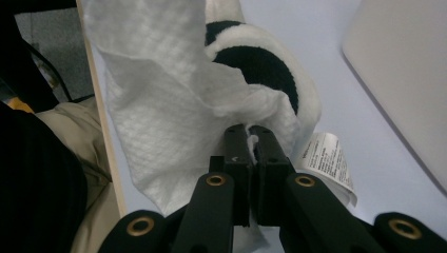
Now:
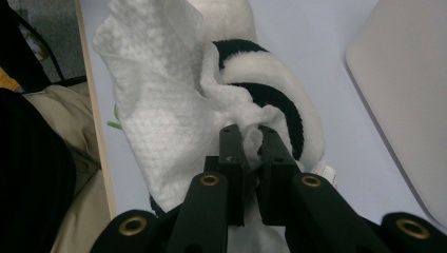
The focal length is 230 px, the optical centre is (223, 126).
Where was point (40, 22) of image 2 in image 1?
[50, 53]
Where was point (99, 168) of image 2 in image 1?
[110, 181]
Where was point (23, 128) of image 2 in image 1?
[36, 142]
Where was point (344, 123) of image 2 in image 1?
[347, 111]
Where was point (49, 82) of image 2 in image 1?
[58, 102]
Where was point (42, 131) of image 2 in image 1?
[54, 145]
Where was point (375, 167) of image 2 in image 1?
[385, 151]
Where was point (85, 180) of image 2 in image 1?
[97, 192]
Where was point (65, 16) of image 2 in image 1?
[73, 45]
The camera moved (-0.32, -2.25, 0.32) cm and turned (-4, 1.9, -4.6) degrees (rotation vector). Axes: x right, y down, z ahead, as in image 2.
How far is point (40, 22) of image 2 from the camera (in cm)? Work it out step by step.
Match in image 1: (50, 53)
Lens distortion: small
Without the rotation = (50, 53) rotated by (4, -1.9, 4.6) degrees = (40, 18)
Shift in y = 18 - 22 = -4 px, too small to triangulate
Depth by eye ~ 117.1 cm
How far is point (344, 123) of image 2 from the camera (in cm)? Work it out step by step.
Match in image 1: (347, 111)
Lens distortion: small
Without the rotation = (347, 111) rotated by (4, -1.9, 4.6) degrees = (339, 105)
Shift in y = 105 - 123 = -18 px
Pixels from centre = 105 - 126 = -21 px
Depth = (focal length * move down - pixels from centre * move ahead) / shift = (230 * (-2.25) - (-21) * 0.32) / (-18) = (-517.5 - (-6.72)) / (-18) = -510.78 / (-18) = 28.4 cm
